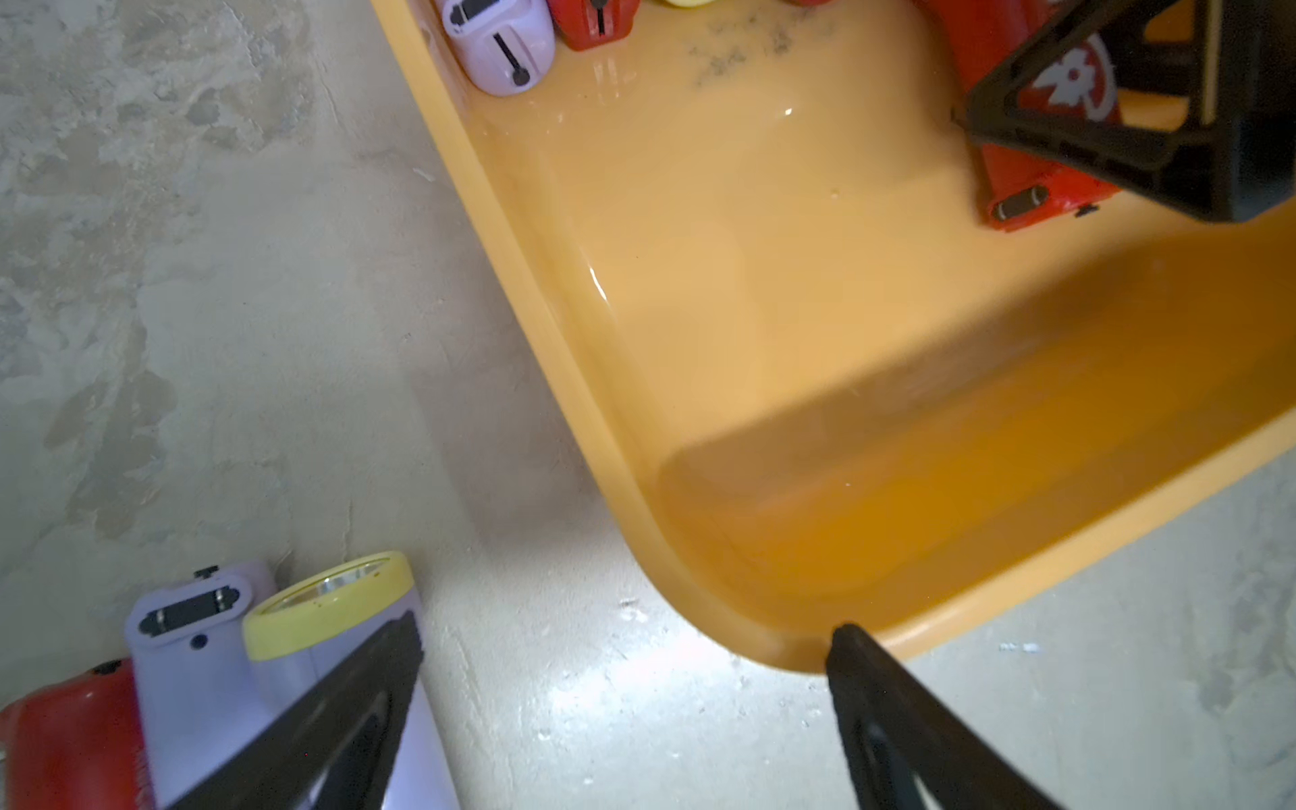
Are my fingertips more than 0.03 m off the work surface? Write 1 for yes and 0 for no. 1.
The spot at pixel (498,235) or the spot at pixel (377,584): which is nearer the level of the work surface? Of the spot at pixel (498,235) and the spot at pixel (377,584), the spot at pixel (377,584) is lower.
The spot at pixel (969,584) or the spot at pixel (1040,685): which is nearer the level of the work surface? The one that's lower is the spot at pixel (1040,685).
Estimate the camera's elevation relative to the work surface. The camera is 0.171 m above the work surface.
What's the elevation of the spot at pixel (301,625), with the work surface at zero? The spot at pixel (301,625) is 0.044 m above the work surface.
